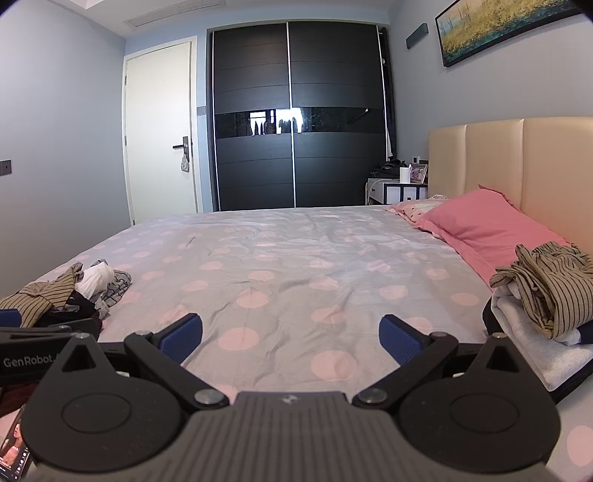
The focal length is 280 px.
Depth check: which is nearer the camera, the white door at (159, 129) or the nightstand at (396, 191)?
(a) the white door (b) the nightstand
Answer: b
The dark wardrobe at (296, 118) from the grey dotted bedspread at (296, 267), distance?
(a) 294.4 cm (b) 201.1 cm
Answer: b
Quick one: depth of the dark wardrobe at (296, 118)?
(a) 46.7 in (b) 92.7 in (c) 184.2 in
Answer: b
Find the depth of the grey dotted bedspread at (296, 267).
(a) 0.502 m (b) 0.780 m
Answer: b
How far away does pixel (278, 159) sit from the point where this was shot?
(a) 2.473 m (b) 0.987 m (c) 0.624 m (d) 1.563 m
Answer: a
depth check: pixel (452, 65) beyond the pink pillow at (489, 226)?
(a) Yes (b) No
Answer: a
